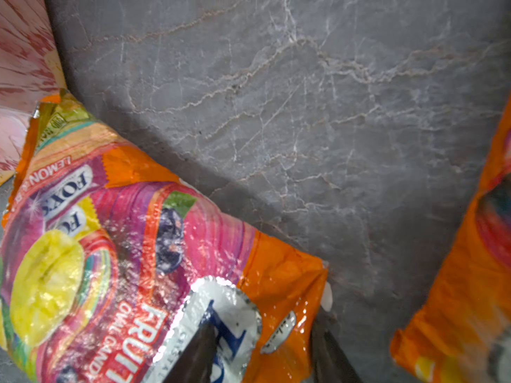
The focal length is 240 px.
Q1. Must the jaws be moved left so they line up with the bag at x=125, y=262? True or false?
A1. True.

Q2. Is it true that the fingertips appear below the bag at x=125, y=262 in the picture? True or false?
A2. True.

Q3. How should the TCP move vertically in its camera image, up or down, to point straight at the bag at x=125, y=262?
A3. Up.

